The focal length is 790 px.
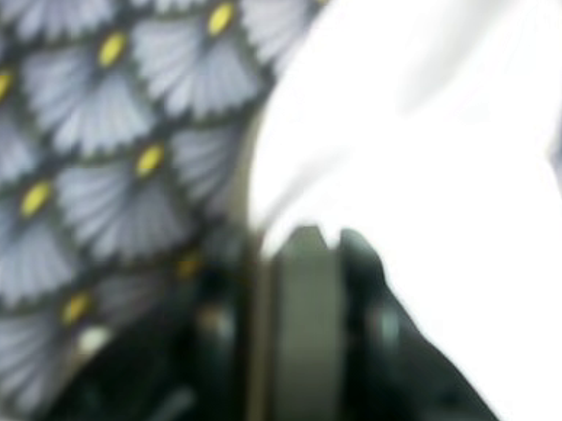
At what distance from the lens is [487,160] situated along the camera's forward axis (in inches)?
7.70

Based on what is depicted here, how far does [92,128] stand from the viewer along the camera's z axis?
187mm

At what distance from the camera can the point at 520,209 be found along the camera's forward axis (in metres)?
0.196

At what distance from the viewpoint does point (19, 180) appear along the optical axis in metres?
0.182

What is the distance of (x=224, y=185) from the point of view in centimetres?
19.3

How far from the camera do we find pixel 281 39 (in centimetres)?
20.0

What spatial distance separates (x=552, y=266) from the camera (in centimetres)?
19.5

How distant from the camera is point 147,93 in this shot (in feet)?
0.627

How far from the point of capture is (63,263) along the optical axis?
0.182 metres
